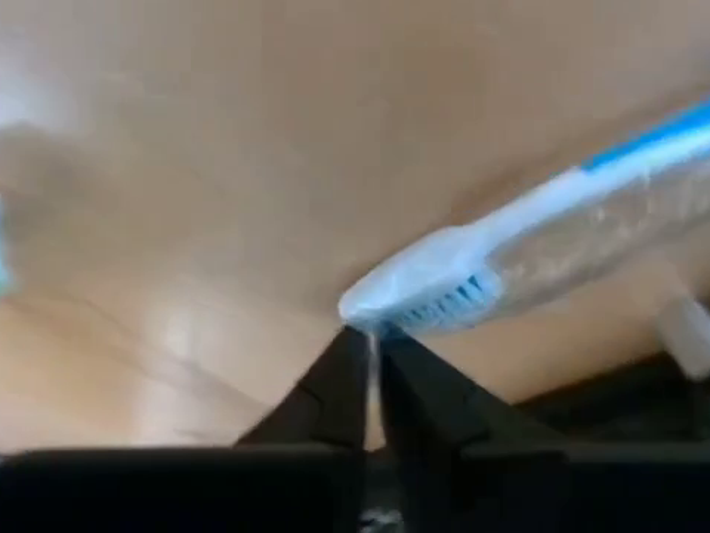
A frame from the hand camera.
### How far off is the blue-and-white toothbrush located at x=601, y=193 from whoever took this picture, in cm?
9

### How far off is the spot at pixel x=571, y=410 from whoever took this picture, in cm?
14

### How far off is the spot at pixel x=82, y=348 from whoever took this picture, in cm?
12

